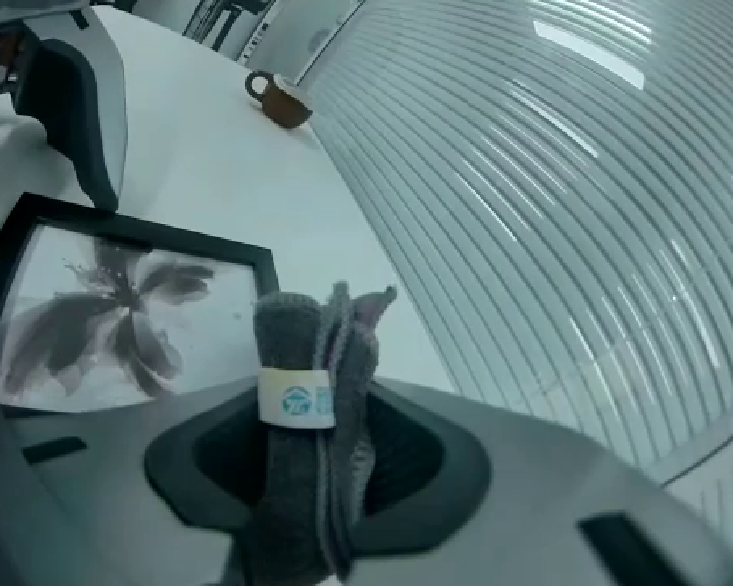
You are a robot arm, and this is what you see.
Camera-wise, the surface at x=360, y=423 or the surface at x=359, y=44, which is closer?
Closer: the surface at x=360, y=423
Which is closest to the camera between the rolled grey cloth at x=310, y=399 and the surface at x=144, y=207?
The rolled grey cloth at x=310, y=399, I think.
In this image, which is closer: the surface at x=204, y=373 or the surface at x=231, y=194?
The surface at x=204, y=373 is nearer.
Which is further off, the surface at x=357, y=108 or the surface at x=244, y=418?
The surface at x=357, y=108, by depth.
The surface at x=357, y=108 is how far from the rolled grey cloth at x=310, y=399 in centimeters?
Best guess: 56.1 cm.
